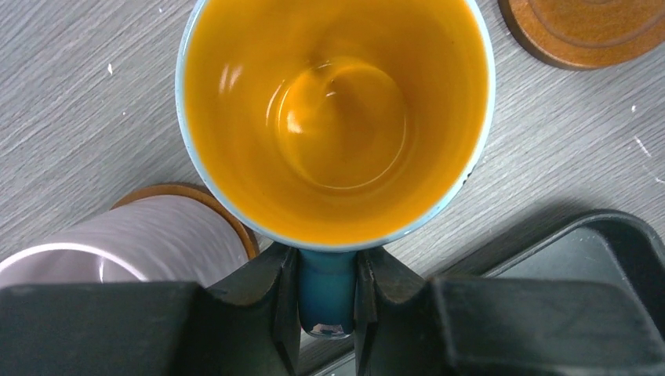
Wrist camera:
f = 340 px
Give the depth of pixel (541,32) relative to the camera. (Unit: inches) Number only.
7.5
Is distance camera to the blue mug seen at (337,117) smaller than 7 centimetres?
Nope
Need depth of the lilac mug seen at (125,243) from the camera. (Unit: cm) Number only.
14.2
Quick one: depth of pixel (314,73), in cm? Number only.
13.7
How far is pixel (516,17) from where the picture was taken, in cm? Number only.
18.9
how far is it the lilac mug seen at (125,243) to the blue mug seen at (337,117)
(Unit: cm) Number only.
10.3
